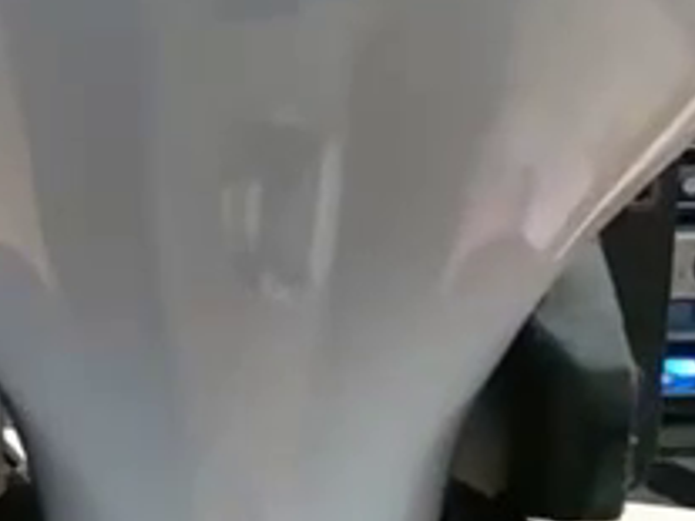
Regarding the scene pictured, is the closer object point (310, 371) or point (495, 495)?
point (310, 371)

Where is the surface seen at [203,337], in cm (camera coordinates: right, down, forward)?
(-1.1, 0.6, 7.9)

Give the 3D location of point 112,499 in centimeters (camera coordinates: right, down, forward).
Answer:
(-1.9, 1.9, 8.7)

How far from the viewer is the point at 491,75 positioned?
0.075 m

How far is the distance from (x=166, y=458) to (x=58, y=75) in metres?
0.032

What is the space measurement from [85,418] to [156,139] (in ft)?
0.087

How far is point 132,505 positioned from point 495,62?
43 mm

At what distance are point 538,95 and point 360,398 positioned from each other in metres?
0.026

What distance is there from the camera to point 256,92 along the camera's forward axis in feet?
0.228

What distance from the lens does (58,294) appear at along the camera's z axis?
0.264 feet

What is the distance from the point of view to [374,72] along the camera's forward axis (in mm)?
70

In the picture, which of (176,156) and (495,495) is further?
(495,495)

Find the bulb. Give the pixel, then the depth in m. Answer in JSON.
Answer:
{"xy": [240, 435], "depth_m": 0.084}

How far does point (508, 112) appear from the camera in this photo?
3.03 inches

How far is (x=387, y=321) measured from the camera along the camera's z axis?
0.271ft

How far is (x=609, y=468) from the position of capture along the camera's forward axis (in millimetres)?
101

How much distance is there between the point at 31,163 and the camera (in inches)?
2.92
